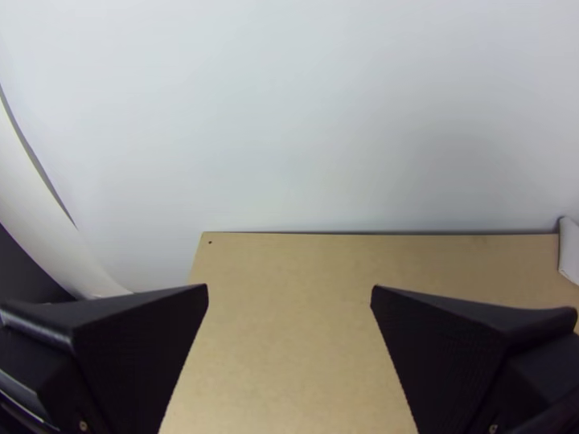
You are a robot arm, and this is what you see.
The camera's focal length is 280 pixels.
Estimate the distance from the camera to the point at (x=63, y=235). Report lengths in cm. Digits only.
64.4

How far is the point at (x=246, y=51) from where the picture was taken? Report lengths in cm. Digits only.
30.3

I want to know how far the point at (x=144, y=235) is from the camera. Report lengths in cm. Digits only.
60.0

Give an estimate of the distance between the point at (x=212, y=357) and the point at (x=371, y=88). Report lengths in cm. Digits only.
46.2

From this vantage point, how far off is the point at (x=371, y=88)? Report lengths in cm. Digits only.
33.6

Give the depth of the point at (x=212, y=357) relative to the camera. Report lengths in cm. Digits only.
38.9

